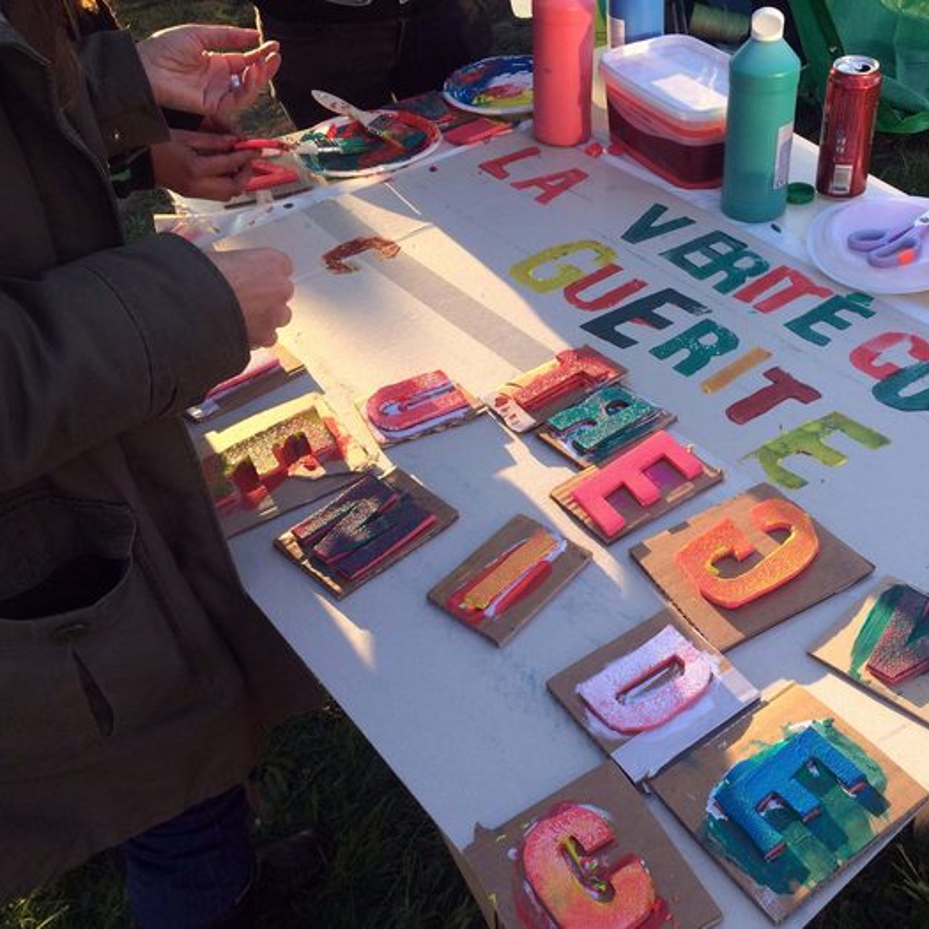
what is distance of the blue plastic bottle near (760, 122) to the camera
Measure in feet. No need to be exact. about 5 feet
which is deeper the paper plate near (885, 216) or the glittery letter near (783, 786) the paper plate
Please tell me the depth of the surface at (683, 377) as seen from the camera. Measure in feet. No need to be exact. about 5 feet
